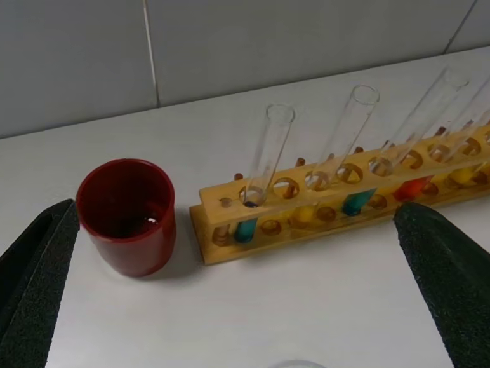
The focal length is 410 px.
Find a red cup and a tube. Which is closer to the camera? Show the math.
Red cup: pixel (124, 199), depth ≈ 39.6 cm
Tube: pixel (395, 151), depth ≈ 35.9 cm
Depths: 35.9 < 39.6
Answer: tube
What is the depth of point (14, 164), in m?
0.470
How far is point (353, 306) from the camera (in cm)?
38.9
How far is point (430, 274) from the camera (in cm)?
10.5
